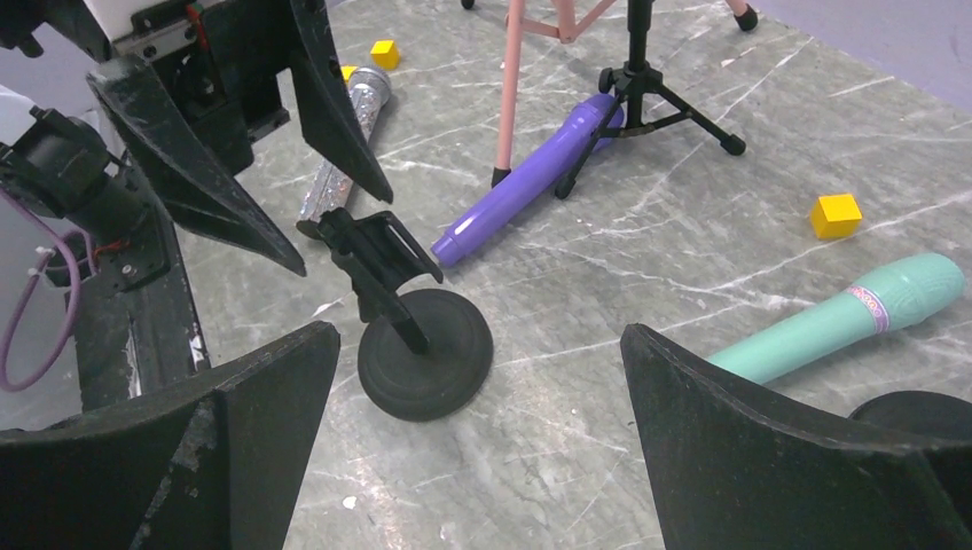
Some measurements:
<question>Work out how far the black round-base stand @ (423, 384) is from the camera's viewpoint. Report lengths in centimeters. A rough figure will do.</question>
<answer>39 centimetres</answer>
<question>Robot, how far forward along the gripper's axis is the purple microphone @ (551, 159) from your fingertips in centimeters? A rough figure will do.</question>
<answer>30 centimetres</answer>
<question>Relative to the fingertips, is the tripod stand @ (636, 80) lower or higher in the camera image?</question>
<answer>Higher</answer>
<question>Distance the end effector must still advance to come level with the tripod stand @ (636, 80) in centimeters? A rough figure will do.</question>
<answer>33 centimetres</answer>
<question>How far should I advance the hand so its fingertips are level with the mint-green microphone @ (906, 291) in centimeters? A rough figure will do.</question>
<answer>13 centimetres</answer>
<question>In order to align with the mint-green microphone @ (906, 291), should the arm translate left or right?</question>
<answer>Right</answer>
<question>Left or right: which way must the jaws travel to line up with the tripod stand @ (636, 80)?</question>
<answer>Right</answer>
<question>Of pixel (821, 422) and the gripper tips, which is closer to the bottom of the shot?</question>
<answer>Pixel (821, 422)</answer>
